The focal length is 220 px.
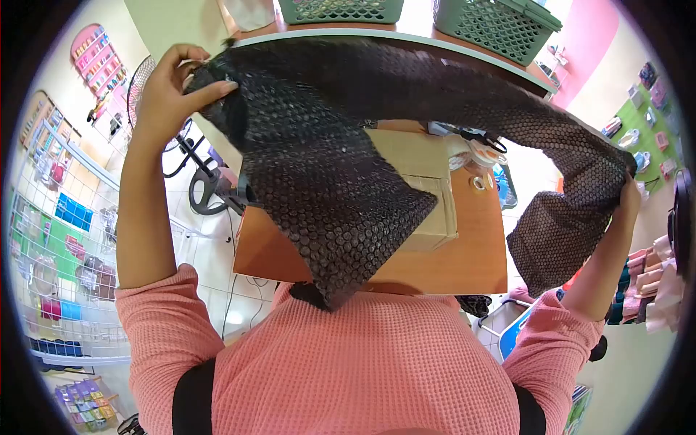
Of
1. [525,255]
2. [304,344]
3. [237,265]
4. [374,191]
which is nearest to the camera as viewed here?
[304,344]

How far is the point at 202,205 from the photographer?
121.4cm

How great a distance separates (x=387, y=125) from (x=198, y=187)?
4.358ft

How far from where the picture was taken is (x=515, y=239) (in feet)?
1.65

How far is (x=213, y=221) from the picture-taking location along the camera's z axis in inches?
46.52

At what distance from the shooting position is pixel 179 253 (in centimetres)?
90.4

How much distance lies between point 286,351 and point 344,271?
0.10 metres

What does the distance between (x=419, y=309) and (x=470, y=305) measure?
461mm

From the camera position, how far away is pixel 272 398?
137 mm

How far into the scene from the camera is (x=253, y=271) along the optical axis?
0.41 m

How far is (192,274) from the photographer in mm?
291

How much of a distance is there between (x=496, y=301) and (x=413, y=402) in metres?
1.26

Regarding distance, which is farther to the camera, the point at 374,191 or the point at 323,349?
the point at 374,191

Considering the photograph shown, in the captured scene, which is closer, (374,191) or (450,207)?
(374,191)

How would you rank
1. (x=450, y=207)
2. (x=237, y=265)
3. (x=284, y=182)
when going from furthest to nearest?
(x=237, y=265) → (x=450, y=207) → (x=284, y=182)

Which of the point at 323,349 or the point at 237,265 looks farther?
the point at 237,265

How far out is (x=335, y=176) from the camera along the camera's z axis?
294mm

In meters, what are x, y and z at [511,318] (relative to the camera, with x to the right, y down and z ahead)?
(0.931, 0.535, 0.954)

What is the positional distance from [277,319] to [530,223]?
2.001 ft

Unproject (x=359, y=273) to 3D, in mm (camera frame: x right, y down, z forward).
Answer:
(11, 53, 244)

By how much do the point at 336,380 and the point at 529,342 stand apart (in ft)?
1.07

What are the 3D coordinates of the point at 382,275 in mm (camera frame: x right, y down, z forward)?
(71, 107, 463)

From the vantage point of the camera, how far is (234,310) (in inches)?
40.04
